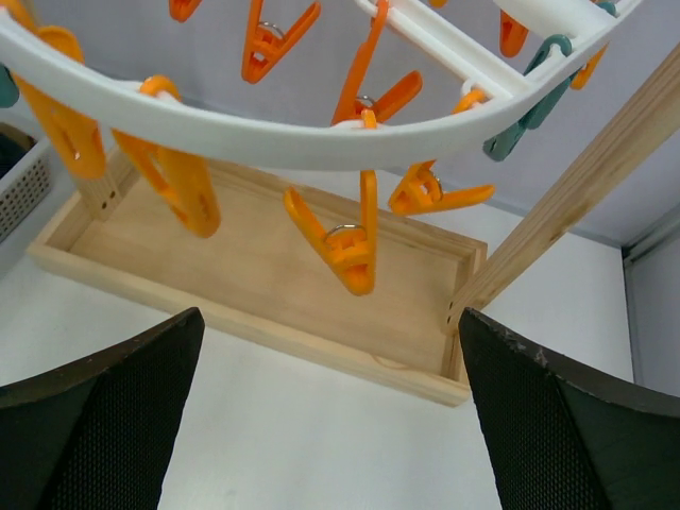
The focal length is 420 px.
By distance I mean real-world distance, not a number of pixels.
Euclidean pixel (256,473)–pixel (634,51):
67cm.
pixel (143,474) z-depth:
10cm.
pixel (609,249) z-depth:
72cm.
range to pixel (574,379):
9cm.
